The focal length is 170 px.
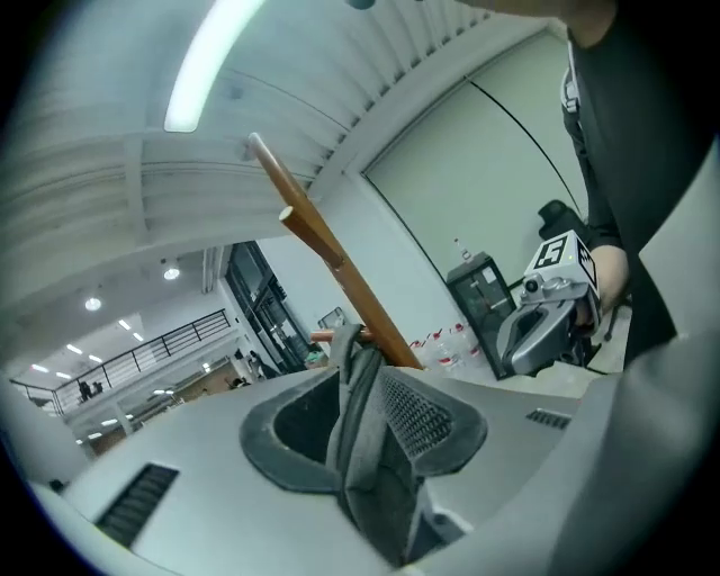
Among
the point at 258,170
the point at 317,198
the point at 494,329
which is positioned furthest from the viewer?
the point at 317,198

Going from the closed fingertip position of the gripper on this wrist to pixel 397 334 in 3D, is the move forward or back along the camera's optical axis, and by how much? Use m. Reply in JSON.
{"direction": "forward", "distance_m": 0.116}

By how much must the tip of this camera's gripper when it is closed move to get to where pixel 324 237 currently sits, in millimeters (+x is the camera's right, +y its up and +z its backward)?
(-55, 117, -112)

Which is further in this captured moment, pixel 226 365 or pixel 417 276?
pixel 226 365

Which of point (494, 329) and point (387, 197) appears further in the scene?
point (387, 197)

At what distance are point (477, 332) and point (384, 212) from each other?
1.503 m

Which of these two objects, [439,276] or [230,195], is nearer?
[230,195]

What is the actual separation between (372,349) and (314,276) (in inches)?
98.20

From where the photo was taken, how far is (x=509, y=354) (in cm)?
12.6

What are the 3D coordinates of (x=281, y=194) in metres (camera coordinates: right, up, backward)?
(-0.120, 0.140, -0.230)

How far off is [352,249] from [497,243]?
5.433 ft

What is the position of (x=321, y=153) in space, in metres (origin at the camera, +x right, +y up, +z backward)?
(-0.442, 1.511, -1.639)

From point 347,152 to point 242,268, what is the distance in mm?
4063

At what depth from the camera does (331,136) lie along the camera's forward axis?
148.0cm

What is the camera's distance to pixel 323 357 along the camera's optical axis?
3050 mm

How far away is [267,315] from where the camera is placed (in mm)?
4089

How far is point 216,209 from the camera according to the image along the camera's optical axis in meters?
1.328

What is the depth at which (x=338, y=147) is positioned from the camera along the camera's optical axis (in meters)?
1.683

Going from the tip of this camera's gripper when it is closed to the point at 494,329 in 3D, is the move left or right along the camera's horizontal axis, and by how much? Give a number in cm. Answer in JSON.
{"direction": "right", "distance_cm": 105.1}

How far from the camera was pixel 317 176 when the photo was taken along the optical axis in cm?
192.6

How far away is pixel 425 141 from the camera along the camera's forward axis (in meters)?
1.480

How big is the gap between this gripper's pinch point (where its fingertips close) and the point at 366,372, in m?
0.092

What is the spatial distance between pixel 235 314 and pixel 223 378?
2.336 meters

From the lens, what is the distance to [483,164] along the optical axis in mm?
1293

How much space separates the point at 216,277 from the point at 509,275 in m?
6.876

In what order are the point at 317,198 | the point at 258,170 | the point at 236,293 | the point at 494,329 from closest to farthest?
the point at 494,329 < the point at 258,170 < the point at 317,198 < the point at 236,293

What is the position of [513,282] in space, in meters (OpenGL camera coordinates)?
(1.663, 0.022, -1.468)
